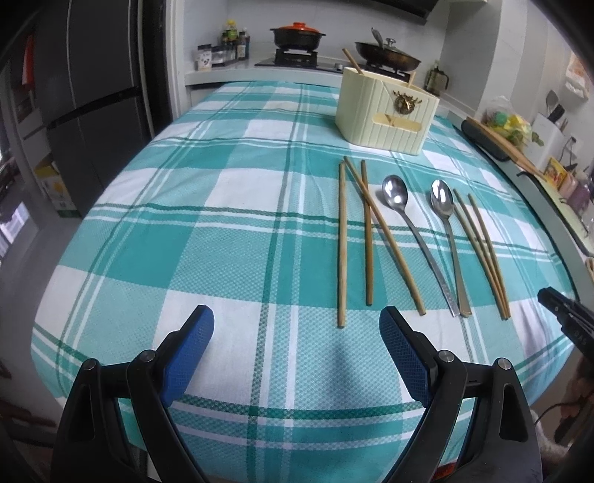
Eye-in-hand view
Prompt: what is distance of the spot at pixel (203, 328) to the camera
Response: 10.2 centimetres

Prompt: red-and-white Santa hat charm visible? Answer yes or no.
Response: no

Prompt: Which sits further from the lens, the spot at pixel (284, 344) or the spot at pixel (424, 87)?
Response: the spot at pixel (424, 87)

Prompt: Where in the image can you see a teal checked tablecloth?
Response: (222, 230)

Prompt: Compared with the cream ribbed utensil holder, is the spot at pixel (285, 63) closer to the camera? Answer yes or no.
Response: no

